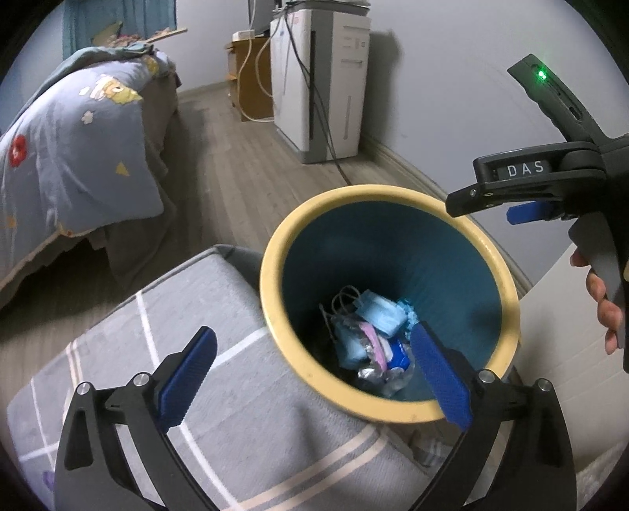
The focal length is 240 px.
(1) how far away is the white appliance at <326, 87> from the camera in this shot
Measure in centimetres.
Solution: 62.1 cm.
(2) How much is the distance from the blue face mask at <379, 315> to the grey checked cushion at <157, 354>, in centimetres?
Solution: 30.4 cm.
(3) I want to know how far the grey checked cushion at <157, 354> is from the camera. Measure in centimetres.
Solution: 17.6 cm.
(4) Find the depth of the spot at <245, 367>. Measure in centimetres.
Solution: 17.6 cm.
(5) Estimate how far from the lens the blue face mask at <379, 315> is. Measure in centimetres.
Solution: 35.7 cm.
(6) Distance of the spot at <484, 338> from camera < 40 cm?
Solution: Yep.
